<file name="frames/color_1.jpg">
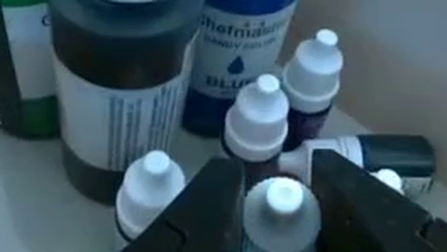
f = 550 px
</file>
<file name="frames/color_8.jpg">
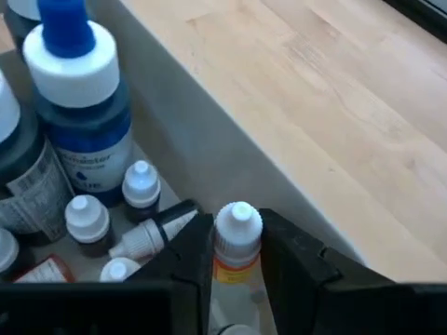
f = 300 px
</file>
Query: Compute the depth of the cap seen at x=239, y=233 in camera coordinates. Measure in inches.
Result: 3.6 inches
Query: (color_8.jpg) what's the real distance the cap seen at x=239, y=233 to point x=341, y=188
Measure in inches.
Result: 5.6 inches
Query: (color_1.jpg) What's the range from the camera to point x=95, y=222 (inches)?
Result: 6.4 inches
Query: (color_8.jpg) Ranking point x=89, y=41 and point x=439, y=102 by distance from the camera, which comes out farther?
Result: point x=439, y=102
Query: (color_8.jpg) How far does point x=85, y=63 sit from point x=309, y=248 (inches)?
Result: 3.6 inches
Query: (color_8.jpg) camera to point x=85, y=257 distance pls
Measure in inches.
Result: 5.8 inches
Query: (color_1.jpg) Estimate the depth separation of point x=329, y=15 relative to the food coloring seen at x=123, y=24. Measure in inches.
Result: 2.8 inches
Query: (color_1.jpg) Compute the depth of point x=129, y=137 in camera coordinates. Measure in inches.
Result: 5.6 inches
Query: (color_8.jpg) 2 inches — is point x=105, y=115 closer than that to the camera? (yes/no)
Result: no
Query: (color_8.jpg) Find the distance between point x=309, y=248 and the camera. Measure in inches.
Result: 2.9 inches
